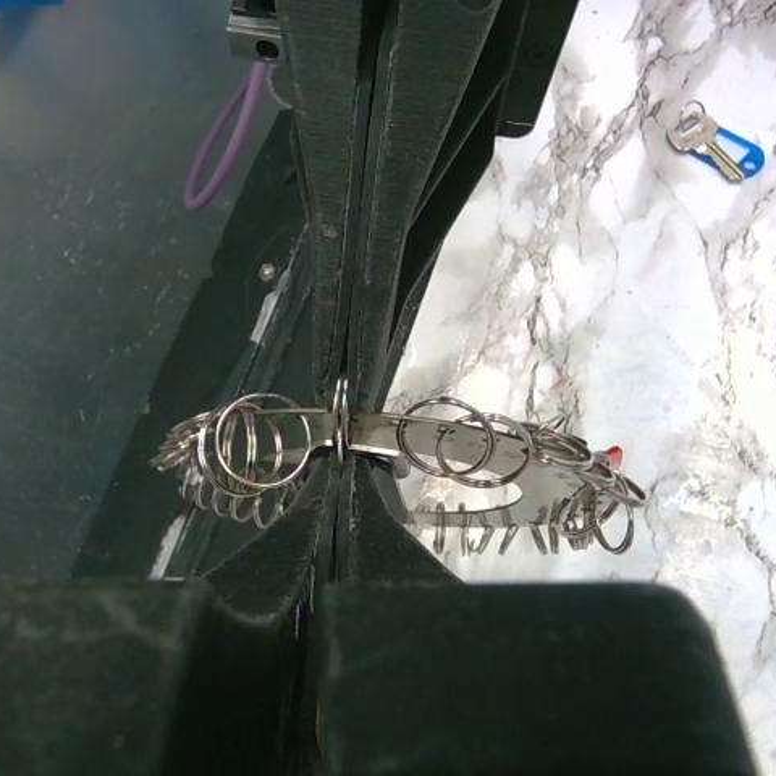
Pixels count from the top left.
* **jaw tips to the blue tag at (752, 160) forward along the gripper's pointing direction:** 10 inches.
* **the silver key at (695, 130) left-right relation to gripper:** Right.
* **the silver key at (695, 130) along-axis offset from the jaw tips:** 11 inches.
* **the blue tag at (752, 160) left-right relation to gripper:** Right.
